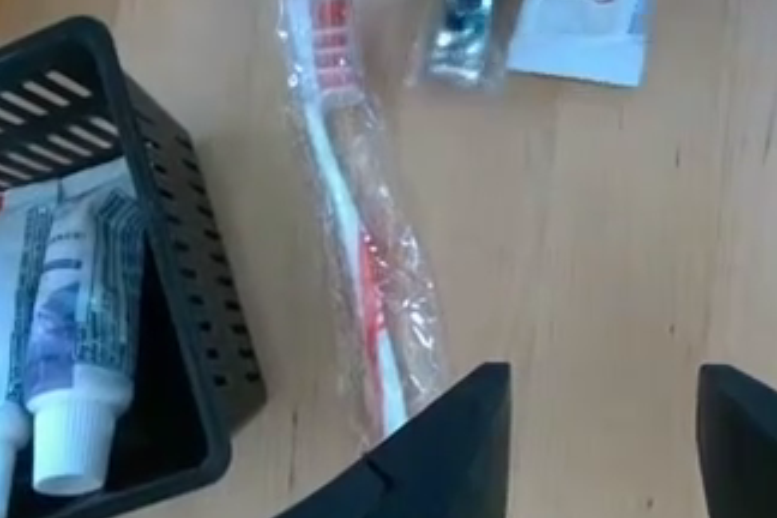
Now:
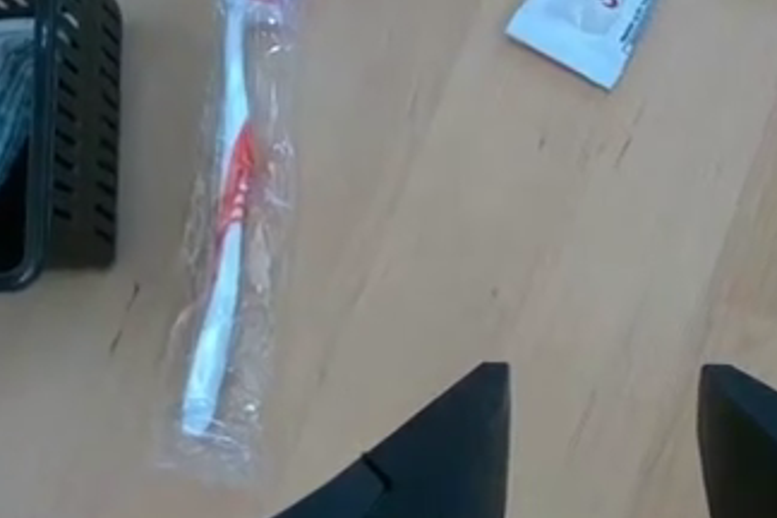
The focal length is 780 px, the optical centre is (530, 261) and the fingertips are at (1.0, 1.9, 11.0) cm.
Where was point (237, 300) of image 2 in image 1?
[408, 410]
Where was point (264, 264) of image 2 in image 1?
[425, 367]
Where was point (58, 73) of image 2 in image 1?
[170, 235]
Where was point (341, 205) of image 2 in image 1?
[486, 284]
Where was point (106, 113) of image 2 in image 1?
[213, 250]
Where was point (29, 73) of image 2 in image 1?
[121, 227]
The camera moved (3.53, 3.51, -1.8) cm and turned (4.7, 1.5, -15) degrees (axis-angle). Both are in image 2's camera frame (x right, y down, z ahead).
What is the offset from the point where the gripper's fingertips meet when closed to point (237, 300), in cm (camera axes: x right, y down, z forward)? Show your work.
Same point in image 1: (408, 410)
Lens distortion: small
With the camera's turn undone = (408, 410) rotated by (-4.7, -1.5, 15) degrees = (341, 437)
Parallax in y = 437 - 300 = 137 px
Pixels from centre = 437 - 261 = 176 px
Depth = (focal length · move down - pixels from centre · move ahead) / parallax = (780 · 3.51 - 176 · (-1.8)) / 137 = (2737.8 - (-316.8)) / 137 = 3054.6 / 137 = 22.3 cm
Right of the camera = (x - centre x) · depth / focal length = (237 - 530) · 22.3 / 780 = -8.4 cm
Down from the camera = (y - centre y) · depth / focal length = (300 - 261) · 22.3 / 780 = 1.1 cm
Offset = (right, down, depth) - fingertips = (-8.4, 1.1, 22.3) - (1.0, 1.9, 11.0) = (-9.4, -0.8, 11.3) cm
Would closing now pinch that exact spot? no
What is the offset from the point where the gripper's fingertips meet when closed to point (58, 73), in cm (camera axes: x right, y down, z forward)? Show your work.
Same point in image 1: (170, 235)
Lens distortion: small
With the camera's turn undone = (170, 235) rotated by (-4.7, -1.5, 15) degrees = (158, 203)
Parallax in y = 203 - 73 = 130 px
Pixels from centre = 203 - 261 = -58 px
Depth = (focal length · move down - pixels from centre · move ahead) / parallax = (780 · 3.51 - (-58) · (-1.8)) / 130 = (2737.8 - 104.4) / 130 = 2633.4 / 130 = 20.3 cm
Right of the camera ≈ -12.4 cm
Down from the camera ≈ -5.0 cm
Offset = (right, down, depth) - fingertips = (-12.4, -5.0, 20.3) - (1.0, 1.9, 11.0) = (-13.4, -6.9, 9.3) cm
Would closing now pinch that exact spot? no
